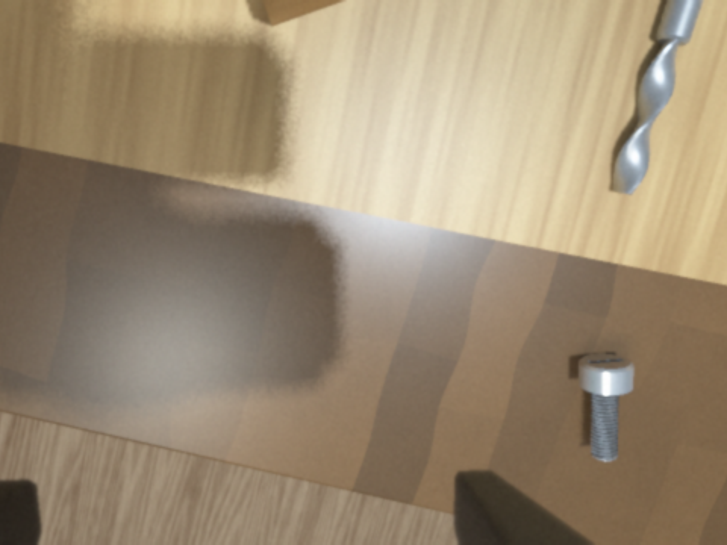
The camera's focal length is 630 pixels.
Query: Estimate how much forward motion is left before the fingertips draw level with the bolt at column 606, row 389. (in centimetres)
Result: 12.0 cm
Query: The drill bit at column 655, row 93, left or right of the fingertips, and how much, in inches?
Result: Right by 4.9 in
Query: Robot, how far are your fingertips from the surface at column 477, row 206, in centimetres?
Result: 15.5 cm
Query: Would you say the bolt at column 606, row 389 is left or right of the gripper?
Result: Right
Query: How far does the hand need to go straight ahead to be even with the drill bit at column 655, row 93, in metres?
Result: 0.128 m
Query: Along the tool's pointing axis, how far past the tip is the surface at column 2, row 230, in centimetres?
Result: 13.3 cm
